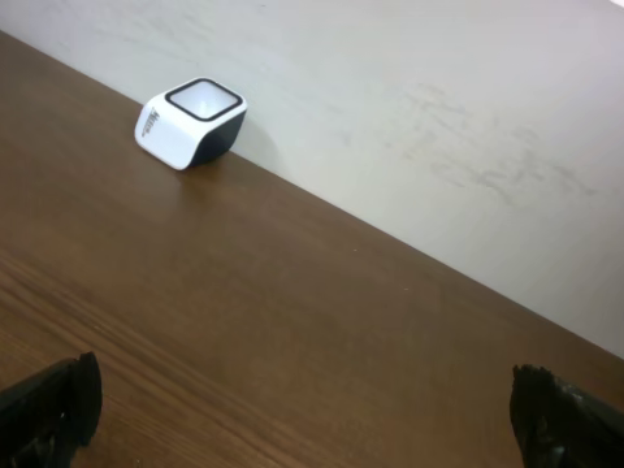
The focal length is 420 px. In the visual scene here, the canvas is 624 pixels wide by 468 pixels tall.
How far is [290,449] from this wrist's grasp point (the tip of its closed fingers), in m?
0.209

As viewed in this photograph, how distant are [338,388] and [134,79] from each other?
0.549m

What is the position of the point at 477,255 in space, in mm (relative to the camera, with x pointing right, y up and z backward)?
(245, -32, -632)

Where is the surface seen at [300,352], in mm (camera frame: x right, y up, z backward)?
(-9, -99, -353)

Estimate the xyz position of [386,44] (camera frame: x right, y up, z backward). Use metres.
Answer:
(0.097, 0.247, -0.552)

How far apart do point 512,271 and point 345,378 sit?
394 mm

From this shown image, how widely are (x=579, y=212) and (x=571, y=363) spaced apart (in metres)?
0.201

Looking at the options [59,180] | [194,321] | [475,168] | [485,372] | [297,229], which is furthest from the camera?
[475,168]

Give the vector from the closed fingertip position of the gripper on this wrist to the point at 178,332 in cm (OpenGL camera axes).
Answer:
(-9.6, -3.9, -21.8)

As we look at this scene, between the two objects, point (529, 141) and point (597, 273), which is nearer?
point (529, 141)

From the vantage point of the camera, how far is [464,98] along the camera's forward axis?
1.833 feet

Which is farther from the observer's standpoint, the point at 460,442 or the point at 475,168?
the point at 475,168

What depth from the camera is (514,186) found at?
1.932 feet

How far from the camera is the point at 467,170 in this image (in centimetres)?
59.2

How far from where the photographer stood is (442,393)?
39.2cm

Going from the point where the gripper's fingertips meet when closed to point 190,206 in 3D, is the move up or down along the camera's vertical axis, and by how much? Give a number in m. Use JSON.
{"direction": "up", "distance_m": 0.066}

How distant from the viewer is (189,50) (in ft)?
1.972

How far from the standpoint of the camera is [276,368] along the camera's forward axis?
0.326 meters

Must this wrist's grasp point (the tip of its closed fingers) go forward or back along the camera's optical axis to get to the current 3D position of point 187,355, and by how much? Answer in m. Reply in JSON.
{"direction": "forward", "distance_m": 0.205}

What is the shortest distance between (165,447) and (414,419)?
201 mm

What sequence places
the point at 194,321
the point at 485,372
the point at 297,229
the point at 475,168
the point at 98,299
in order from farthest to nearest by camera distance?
the point at 475,168
the point at 297,229
the point at 485,372
the point at 194,321
the point at 98,299

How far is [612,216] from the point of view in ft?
1.911

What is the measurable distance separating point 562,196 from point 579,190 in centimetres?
2.1

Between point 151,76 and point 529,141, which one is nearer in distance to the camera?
point 529,141

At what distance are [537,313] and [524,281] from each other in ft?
0.172

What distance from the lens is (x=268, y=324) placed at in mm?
365

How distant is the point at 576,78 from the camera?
0.529 meters
